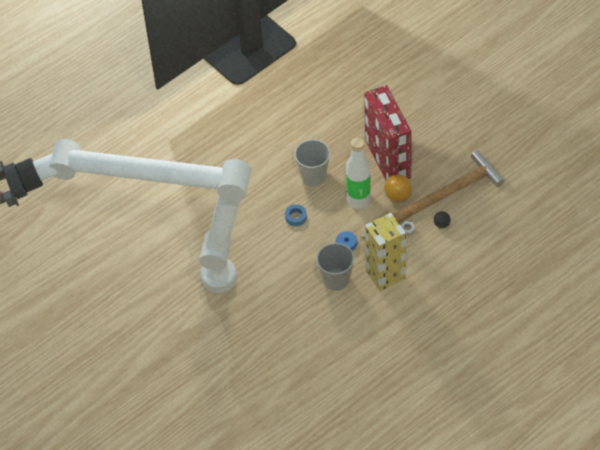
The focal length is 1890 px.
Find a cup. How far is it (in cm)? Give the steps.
Location: (336, 265)
Edge pixels: (335, 243), (335, 290)
Apparent size = 290 - 243 = 47 px
Physical size ~ 11.3 cm
Depth = focal length * physical size / apparent size = 1890 * 11.3 / 47 = 454.4 cm
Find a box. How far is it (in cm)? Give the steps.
Location: (387, 133)
Edge pixels: (386, 85), (389, 177)
Apparent size = sqrt((389 - 386)**2 + (177 - 85)**2) = 92 px
Physical size ~ 22.8 cm
Depth = focal length * physical size / apparent size = 1890 * 22.8 / 92 = 468.4 cm
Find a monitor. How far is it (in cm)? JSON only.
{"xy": [214, 37], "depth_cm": 487.7}
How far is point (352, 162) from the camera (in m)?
4.580
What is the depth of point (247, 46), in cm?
495.9
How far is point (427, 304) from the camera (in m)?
4.539
